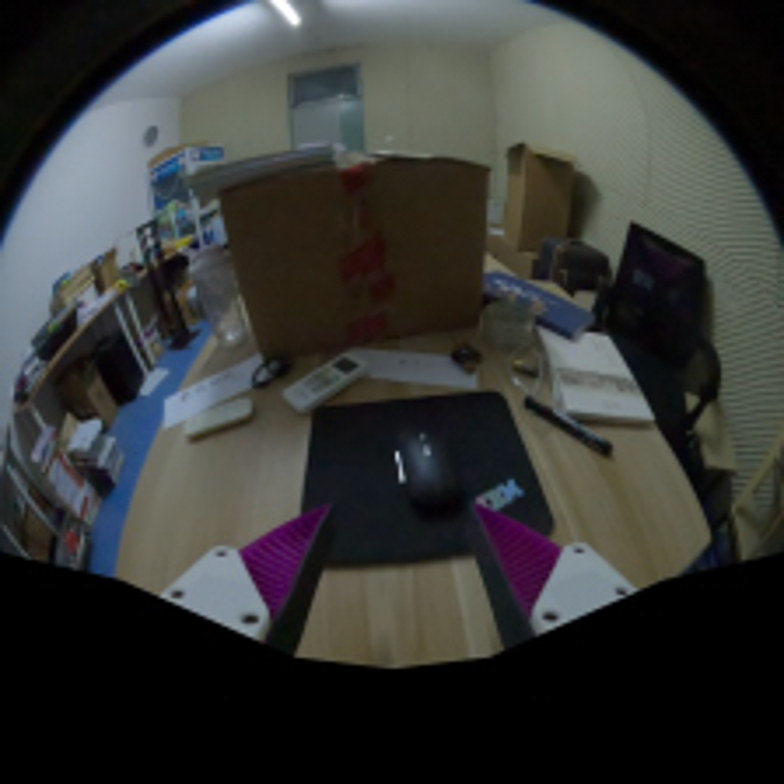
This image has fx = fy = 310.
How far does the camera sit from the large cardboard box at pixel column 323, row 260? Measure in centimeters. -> 41.6
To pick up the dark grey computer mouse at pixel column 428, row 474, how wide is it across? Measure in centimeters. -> 4.8
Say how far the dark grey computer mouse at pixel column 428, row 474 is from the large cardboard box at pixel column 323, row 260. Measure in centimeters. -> 33.1
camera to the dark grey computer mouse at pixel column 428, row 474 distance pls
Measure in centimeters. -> 28.4
